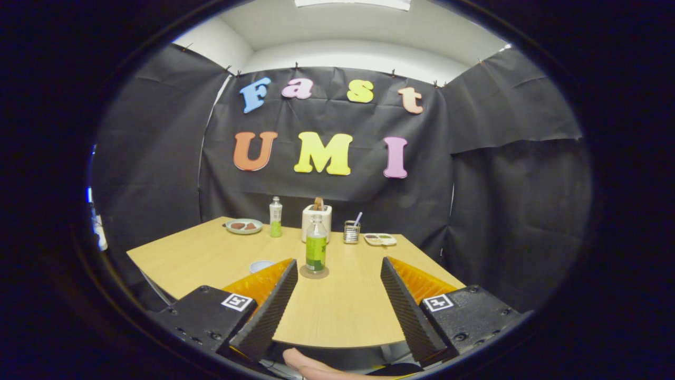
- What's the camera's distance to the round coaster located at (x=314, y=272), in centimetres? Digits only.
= 46.8
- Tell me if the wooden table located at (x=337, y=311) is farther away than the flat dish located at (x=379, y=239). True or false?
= false
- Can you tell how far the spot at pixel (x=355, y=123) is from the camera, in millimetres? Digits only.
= 1021
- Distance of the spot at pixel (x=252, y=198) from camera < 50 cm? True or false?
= false
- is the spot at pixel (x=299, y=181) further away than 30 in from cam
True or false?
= true
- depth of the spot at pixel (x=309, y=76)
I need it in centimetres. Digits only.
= 97.7
